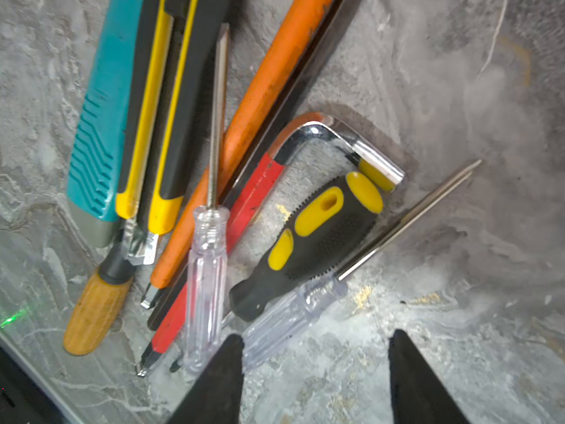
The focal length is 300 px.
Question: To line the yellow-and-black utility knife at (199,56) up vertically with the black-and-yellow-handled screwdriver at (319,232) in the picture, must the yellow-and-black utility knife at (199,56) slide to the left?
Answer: no

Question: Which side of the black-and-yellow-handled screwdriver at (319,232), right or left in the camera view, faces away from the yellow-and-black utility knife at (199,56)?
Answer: right

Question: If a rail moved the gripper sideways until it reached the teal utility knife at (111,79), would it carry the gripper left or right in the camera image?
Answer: left

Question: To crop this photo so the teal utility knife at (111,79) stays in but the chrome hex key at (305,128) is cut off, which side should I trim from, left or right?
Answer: right

